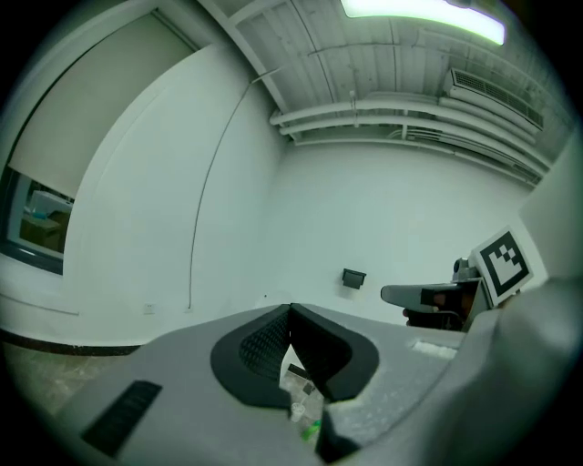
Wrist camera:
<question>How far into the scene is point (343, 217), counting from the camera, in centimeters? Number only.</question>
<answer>127</answer>
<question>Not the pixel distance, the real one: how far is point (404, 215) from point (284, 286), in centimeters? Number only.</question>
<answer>131</answer>
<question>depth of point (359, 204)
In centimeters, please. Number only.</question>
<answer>124</answer>
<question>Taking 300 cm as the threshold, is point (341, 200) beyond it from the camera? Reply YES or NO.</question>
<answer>NO.</answer>
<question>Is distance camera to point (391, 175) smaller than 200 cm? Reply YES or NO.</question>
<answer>YES.</answer>
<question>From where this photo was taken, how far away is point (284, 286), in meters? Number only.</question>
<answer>1.30</answer>
